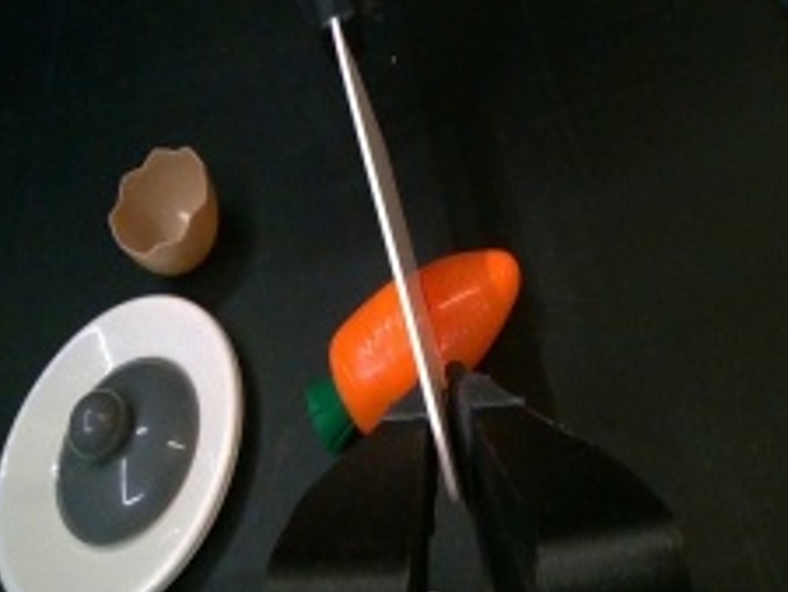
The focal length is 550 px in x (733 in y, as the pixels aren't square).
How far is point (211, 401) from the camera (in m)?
0.22
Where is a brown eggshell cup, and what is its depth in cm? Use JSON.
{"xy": [169, 201], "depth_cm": 25.9}
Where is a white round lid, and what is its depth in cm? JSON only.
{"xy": [127, 453], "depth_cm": 20.3}
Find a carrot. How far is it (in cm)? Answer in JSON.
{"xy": [376, 359], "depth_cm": 18.1}
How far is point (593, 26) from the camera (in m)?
0.27
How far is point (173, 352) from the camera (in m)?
0.23
